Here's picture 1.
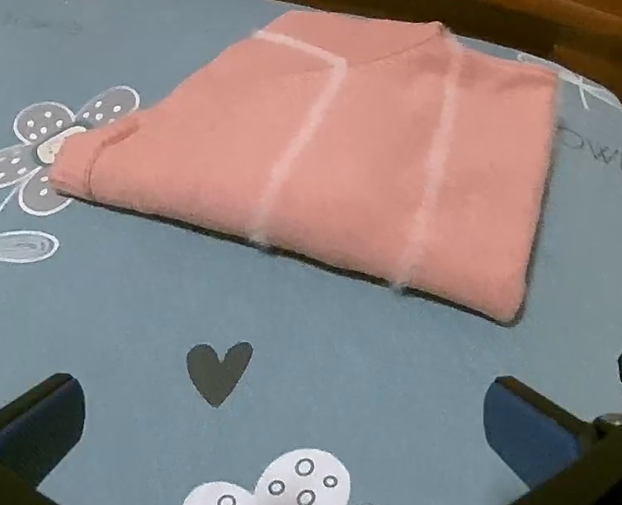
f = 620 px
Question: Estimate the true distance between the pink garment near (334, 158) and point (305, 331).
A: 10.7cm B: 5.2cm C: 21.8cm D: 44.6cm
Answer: A

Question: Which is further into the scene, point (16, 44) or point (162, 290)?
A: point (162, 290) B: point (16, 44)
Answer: B

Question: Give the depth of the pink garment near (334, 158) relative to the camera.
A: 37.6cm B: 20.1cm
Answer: A

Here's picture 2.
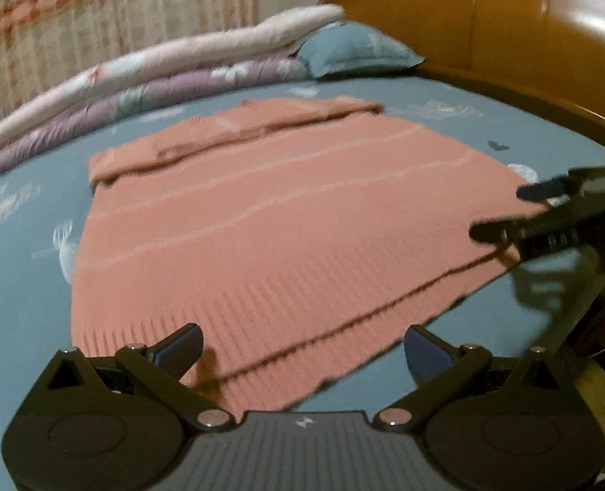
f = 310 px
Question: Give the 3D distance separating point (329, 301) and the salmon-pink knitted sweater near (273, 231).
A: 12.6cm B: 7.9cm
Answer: B

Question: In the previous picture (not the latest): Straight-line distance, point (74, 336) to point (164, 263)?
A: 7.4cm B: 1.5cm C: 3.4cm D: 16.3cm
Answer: A

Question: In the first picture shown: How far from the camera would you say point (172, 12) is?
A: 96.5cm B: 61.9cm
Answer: B

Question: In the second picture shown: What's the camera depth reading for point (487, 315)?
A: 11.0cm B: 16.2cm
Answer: B

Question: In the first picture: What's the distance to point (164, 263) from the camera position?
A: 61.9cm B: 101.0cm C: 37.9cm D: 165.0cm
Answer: C

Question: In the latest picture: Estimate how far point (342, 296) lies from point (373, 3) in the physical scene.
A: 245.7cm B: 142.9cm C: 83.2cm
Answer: B

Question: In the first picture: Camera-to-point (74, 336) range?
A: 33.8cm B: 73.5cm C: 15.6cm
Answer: A

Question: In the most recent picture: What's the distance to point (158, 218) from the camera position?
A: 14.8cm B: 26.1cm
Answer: B

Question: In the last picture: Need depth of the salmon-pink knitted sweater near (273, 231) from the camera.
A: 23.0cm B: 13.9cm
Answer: A

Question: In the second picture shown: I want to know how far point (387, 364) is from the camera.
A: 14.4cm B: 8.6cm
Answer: A

